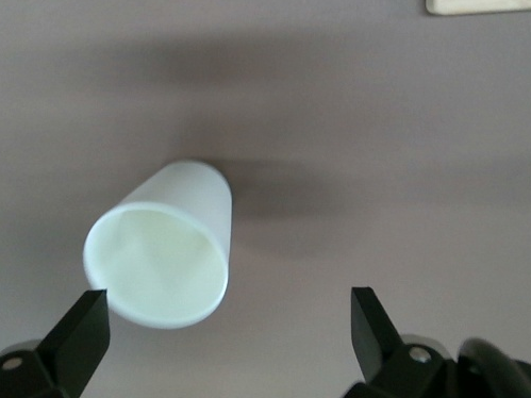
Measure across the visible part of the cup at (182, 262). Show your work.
Physical span ≈ 7.4 cm
Endpoints: (129, 195), (217, 306)
Apparent span = √((217 − 129)² + (306 − 195)²) = 142 px
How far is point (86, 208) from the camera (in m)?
0.299
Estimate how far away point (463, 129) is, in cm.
25.3
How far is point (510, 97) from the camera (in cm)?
24.3
